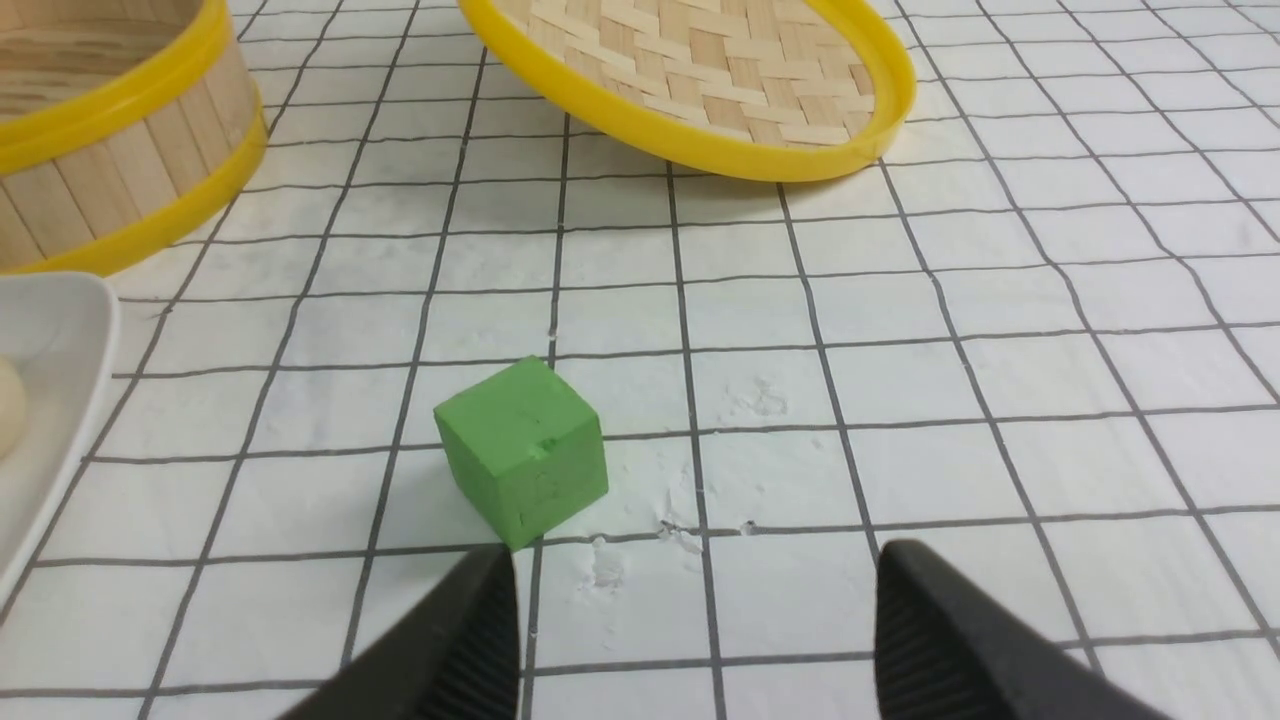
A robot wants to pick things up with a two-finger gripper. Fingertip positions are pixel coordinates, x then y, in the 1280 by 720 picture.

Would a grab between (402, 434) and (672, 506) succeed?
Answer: Yes

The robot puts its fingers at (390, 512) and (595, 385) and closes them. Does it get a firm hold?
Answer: Yes

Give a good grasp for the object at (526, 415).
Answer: [[443, 526], [605, 427]]

